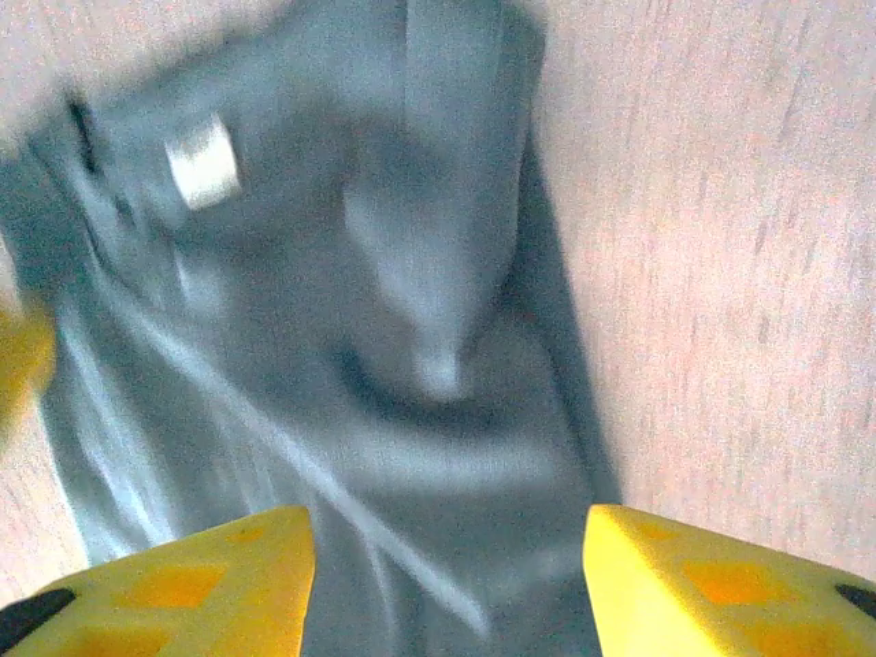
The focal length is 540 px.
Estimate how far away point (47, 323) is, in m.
0.227
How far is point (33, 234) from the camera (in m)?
0.230
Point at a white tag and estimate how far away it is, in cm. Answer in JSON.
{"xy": [201, 156], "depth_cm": 19.0}
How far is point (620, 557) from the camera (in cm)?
7.6
